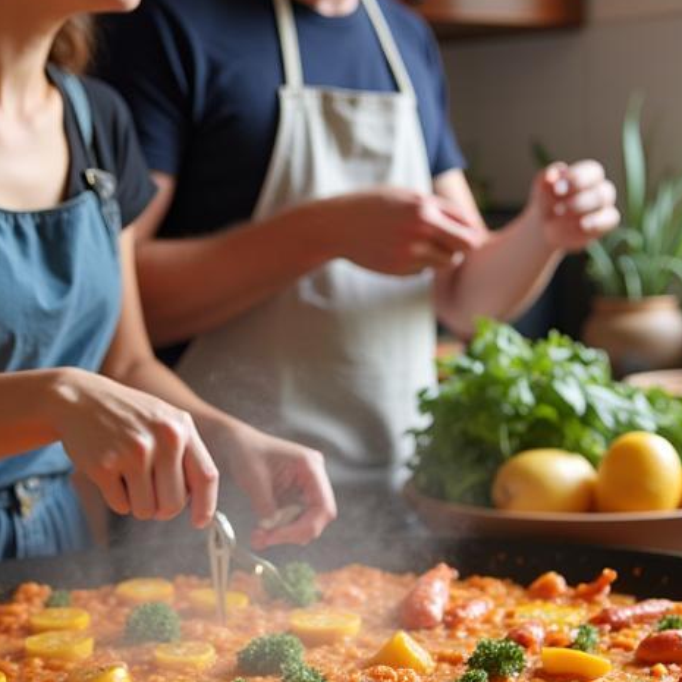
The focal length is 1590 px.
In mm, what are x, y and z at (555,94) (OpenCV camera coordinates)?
(604, -695, 4502)

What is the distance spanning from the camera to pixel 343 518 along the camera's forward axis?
2196mm

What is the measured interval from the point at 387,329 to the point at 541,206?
0.35 m

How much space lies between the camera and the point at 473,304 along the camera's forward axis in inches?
106

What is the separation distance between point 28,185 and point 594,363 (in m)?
0.78

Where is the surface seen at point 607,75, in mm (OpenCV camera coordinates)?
(730, -726, 4369)

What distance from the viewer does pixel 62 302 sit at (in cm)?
191

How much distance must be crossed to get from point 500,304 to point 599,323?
1.36m

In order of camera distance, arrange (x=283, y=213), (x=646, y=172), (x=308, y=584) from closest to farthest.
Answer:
1. (x=308, y=584)
2. (x=283, y=213)
3. (x=646, y=172)

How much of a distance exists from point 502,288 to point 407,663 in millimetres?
1180

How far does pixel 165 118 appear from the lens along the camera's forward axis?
2.40m

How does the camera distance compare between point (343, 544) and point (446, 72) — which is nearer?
point (343, 544)

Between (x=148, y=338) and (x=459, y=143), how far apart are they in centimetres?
242

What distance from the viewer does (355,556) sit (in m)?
1.95

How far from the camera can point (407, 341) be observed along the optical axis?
2615 mm

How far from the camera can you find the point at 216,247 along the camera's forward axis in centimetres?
234

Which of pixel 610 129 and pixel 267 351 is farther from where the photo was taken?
pixel 610 129

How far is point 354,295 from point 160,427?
1.22 metres

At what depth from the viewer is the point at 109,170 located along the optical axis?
82.2 inches

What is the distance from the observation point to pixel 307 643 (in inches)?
64.0

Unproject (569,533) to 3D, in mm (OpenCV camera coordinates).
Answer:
(267, 225, 1860)

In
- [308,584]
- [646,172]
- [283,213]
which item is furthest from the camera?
[646,172]
